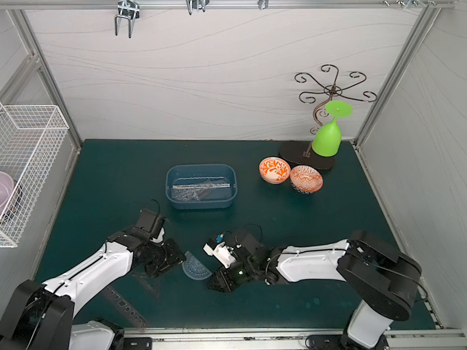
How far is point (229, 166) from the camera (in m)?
1.070
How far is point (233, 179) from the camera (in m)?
1.040
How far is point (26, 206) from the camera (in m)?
0.636
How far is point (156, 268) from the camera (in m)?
0.745
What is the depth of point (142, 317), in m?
0.808
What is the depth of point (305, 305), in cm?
83.3
